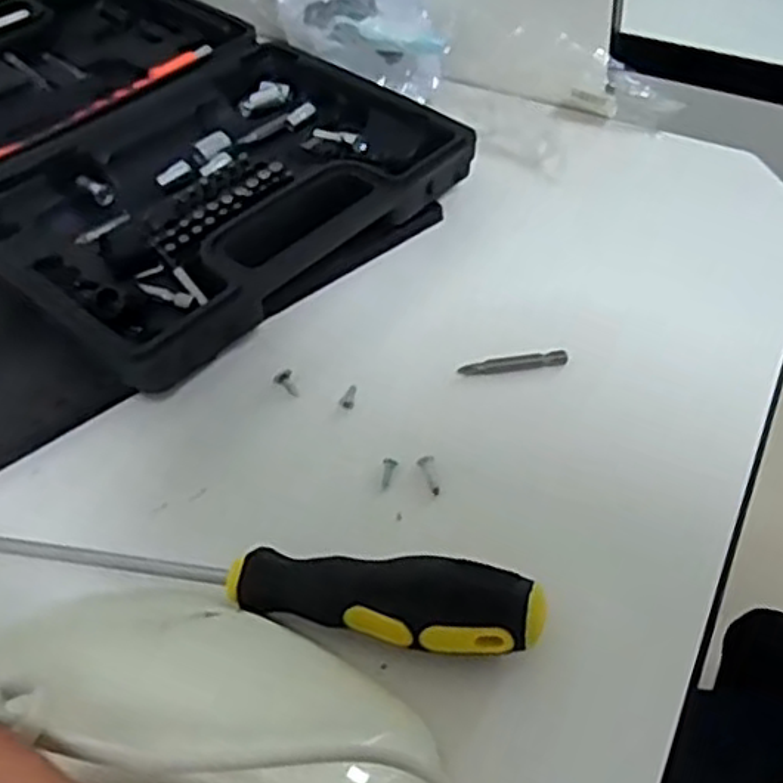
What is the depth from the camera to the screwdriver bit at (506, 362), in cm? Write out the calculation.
Edge pixels: (456, 372), (568, 356)
Real size across the line of sight ≈ 5.0 cm
Size in the image = √((568 - 456)² + (372 - 356)²) = 113 px
Focal length ≈ 830 px
Depth = focal length · real size / size in the image = 830 · 5.0 / 113 = 36.7 cm
